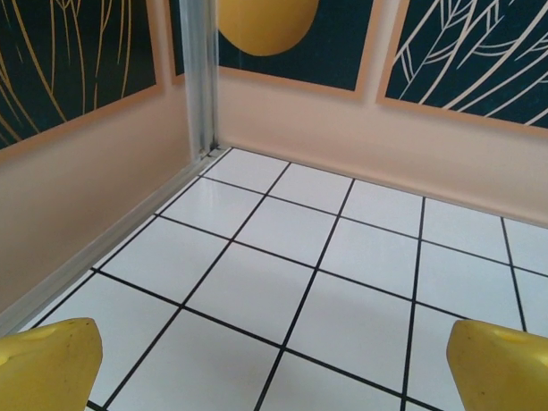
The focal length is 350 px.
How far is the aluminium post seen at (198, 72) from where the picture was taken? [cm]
54.0
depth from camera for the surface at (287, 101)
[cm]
54.2
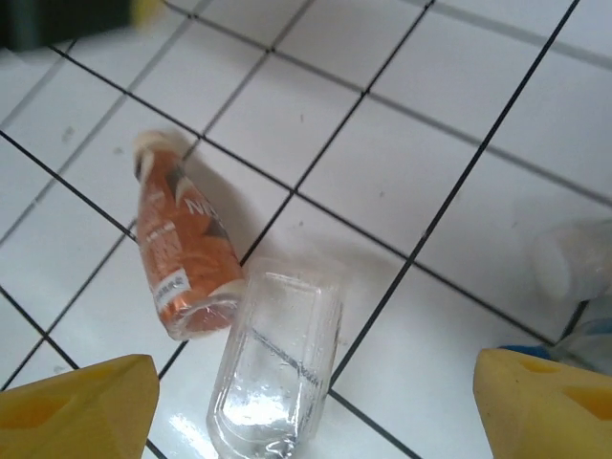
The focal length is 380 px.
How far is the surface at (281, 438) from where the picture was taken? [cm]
23.6
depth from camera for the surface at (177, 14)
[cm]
37.3
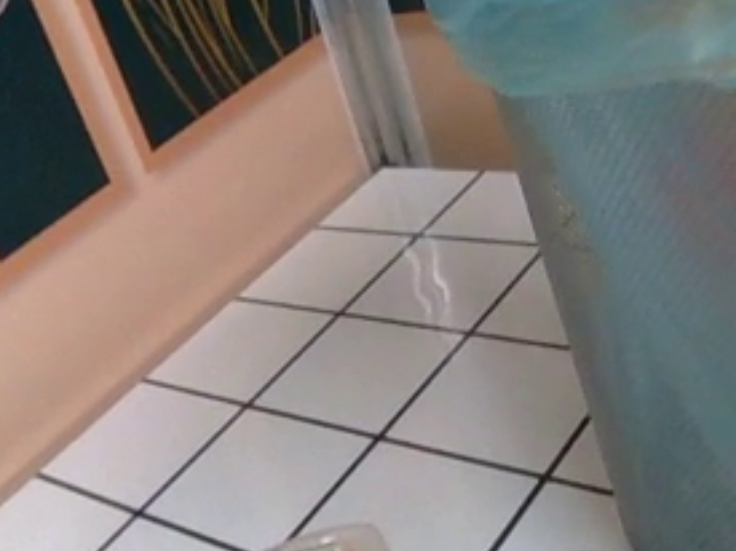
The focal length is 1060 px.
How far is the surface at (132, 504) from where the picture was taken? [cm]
58.9
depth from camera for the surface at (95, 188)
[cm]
70.9
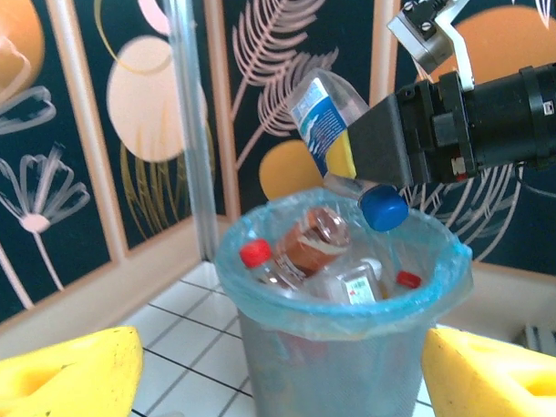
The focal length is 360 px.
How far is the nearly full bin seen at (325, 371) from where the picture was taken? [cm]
33.5
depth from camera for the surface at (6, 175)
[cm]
53.0
